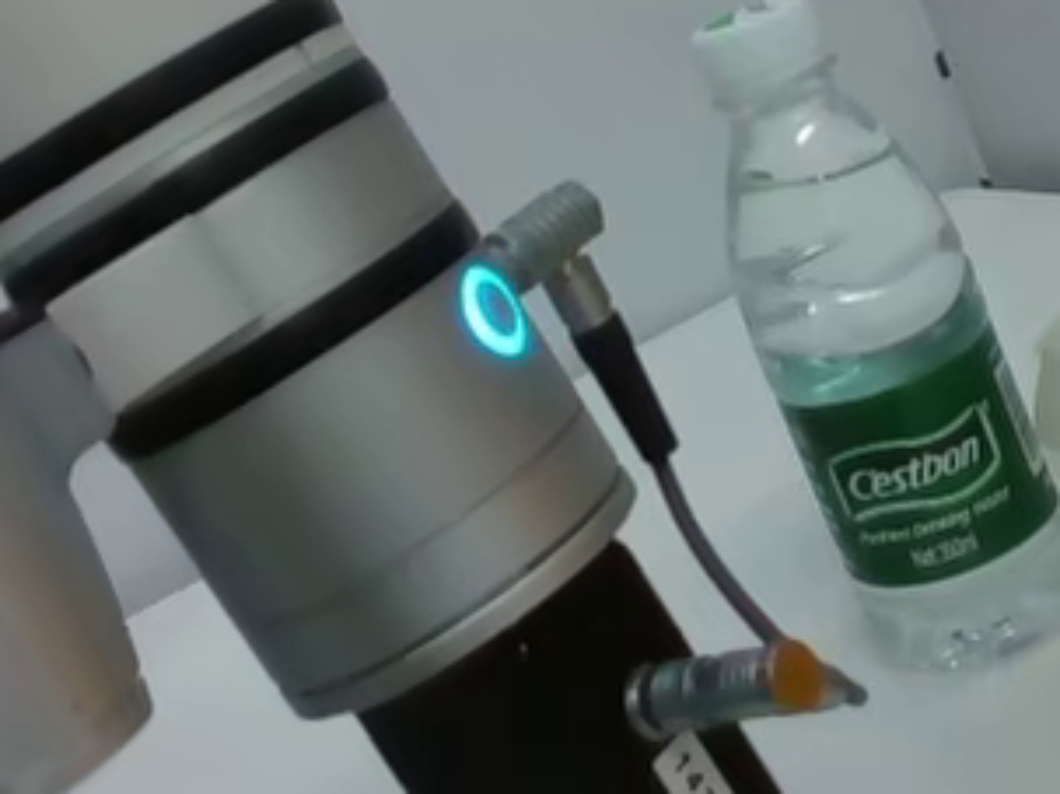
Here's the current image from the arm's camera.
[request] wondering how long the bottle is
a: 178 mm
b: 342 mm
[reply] a
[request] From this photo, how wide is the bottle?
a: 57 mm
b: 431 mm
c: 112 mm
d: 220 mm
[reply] a
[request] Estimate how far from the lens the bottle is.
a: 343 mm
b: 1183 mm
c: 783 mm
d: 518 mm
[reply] d
